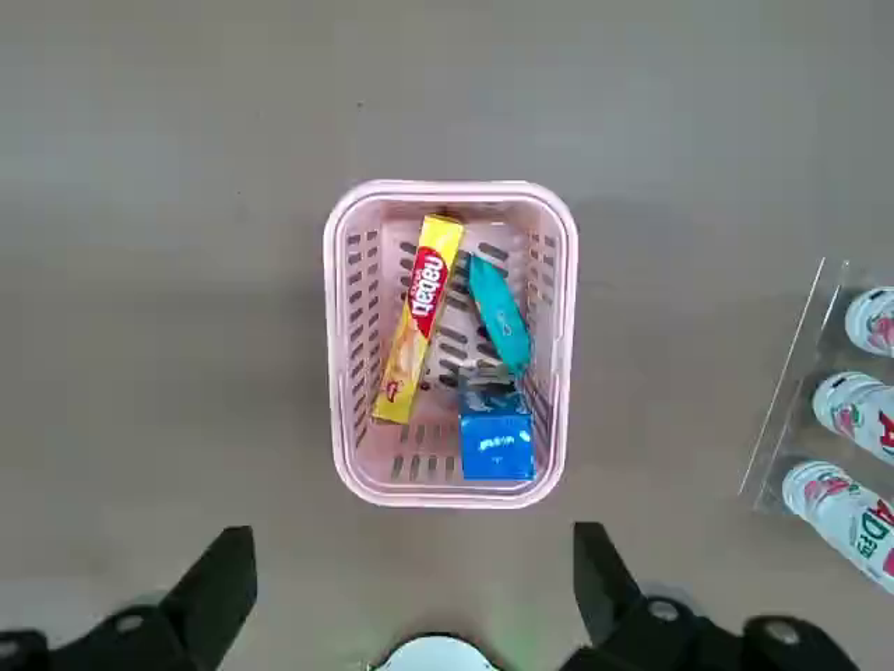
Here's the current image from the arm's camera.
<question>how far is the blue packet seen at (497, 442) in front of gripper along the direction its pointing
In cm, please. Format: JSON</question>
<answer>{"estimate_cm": 27.3}</answer>
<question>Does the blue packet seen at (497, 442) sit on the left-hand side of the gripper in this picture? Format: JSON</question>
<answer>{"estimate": false}</answer>
